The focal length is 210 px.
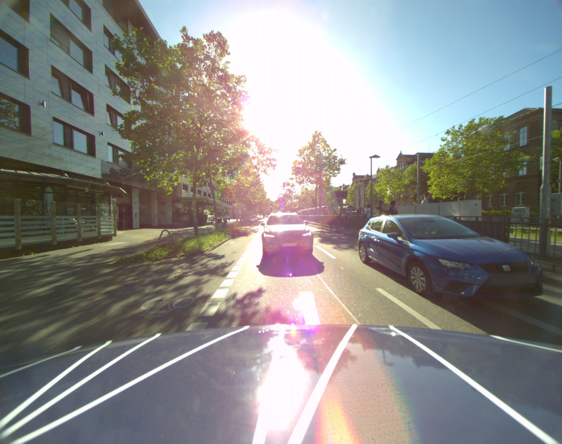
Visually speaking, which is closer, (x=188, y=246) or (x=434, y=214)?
(x=434, y=214)

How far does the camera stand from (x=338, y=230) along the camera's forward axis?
57.0 feet

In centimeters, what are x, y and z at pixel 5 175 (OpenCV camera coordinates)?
(-1274, -216, 989)

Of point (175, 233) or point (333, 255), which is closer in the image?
point (333, 255)

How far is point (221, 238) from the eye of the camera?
13.2 m

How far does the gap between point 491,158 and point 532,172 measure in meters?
10.1

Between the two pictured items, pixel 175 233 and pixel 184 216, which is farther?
pixel 184 216

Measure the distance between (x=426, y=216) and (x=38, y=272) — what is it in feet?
42.3

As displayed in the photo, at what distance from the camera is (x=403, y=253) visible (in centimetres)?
426

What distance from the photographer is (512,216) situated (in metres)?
15.7

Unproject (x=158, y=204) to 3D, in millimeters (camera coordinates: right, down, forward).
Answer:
(-17303, -2456, 29867)

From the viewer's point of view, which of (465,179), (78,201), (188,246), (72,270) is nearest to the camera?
(72,270)

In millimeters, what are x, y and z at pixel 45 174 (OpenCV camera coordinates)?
(-13729, -2744, 12413)

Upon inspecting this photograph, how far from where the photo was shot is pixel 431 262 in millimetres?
3633

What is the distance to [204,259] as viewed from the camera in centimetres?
851

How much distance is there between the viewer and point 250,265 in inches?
283

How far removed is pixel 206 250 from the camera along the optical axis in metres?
9.75

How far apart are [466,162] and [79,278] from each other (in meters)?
46.7

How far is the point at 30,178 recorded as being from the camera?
35.4 feet

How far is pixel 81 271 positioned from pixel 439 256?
30.7ft

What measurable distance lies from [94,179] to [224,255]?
15221 millimetres

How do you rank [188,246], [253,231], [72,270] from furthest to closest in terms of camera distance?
[253,231]
[188,246]
[72,270]

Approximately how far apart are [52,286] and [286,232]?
6.40m
